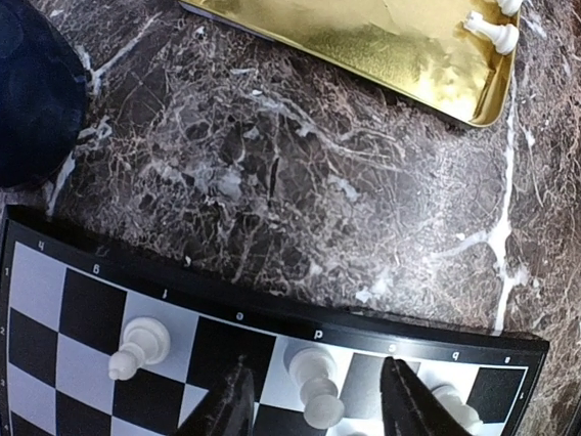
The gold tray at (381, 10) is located 16.4 cm from the end effector's fingertips.
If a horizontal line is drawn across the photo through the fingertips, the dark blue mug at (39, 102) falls above it.
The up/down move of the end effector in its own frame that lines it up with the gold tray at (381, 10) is 10.6 cm up.
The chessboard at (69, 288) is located 11.1 cm from the end effector's fingertips.
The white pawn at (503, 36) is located 17.6 cm from the end effector's fingertips.
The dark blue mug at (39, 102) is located 13.8 cm from the end effector's fingertips.
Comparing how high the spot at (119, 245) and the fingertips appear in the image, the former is higher.
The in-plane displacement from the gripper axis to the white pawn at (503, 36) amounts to 9.7 cm right and 9.9 cm up.
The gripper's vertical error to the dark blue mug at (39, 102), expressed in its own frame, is 7.6 cm up.
